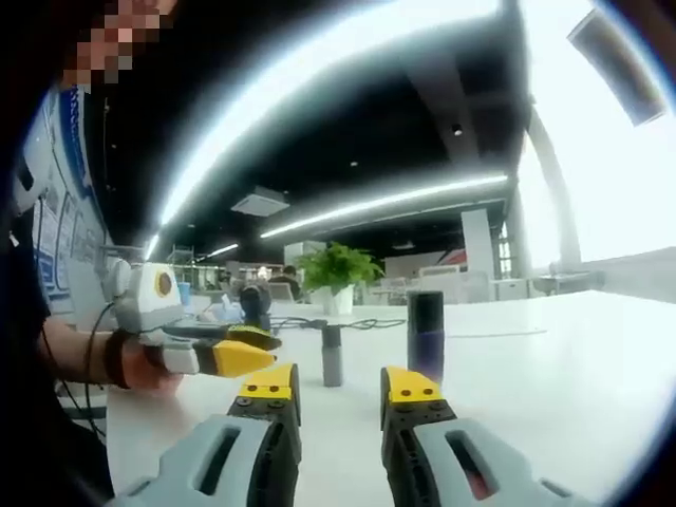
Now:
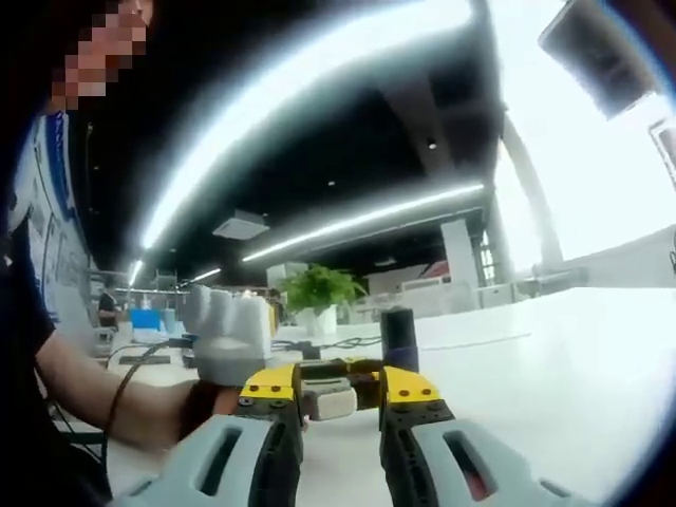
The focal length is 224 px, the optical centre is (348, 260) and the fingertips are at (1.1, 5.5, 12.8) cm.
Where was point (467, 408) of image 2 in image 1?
[468, 405]
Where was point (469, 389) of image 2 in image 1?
[477, 381]
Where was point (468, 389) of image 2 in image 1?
[476, 381]
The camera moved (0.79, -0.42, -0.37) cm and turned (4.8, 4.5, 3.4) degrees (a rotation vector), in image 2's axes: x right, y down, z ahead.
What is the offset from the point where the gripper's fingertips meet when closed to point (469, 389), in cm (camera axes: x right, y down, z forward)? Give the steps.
Match in image 1: (477, 381)
Lens distortion: too large to triangulate
Estimated depth ≈ 23.3 cm
Right of the camera ≈ 16.4 cm
Down from the camera ≈ 17.4 cm
From the fingertips = (right, down, depth) − fingertips = (16.4, 17.4, 23.3) − (1.1, 5.5, 12.8) = (15.3, 11.9, 10.5) cm
Between the fingers? no
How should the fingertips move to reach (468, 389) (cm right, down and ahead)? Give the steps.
Match in image 1: (476, 381)
Lens distortion: too large to triangulate
Estimated depth ≈ 23.3 cm
Right of the camera ≈ 16.2 cm
Down from the camera ≈ 17.4 cm
From the fingertips = (right, down, depth) − fingertips = (16.2, 17.4, 23.3) − (1.1, 5.5, 12.8) = (15.1, 11.9, 10.5) cm
Between the fingers? no
